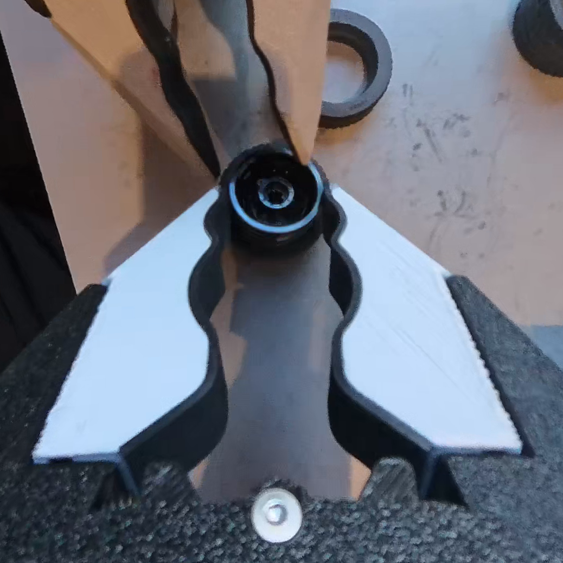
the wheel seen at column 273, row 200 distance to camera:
6 in
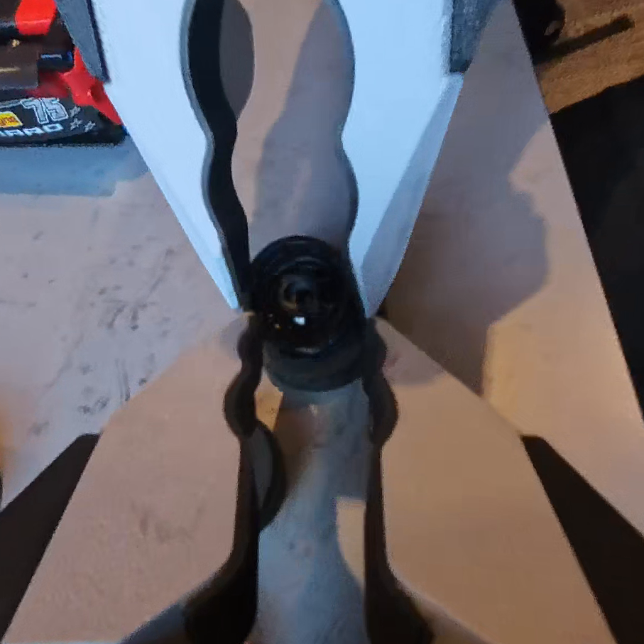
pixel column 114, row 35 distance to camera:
5 in
